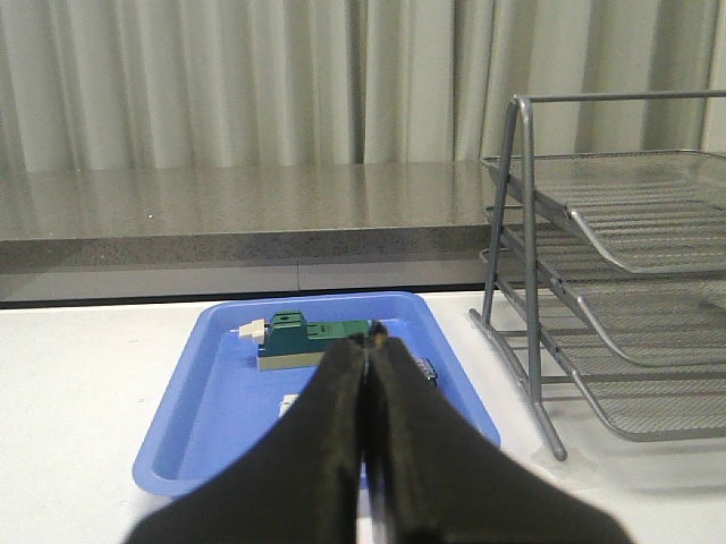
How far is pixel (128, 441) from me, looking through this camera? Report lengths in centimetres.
46.5
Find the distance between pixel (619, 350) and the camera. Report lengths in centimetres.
36.1
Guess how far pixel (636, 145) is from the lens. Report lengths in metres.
1.297
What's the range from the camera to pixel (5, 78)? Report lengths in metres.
1.190
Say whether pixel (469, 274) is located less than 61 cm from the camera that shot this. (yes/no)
No
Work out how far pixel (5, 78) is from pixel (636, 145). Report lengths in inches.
55.3
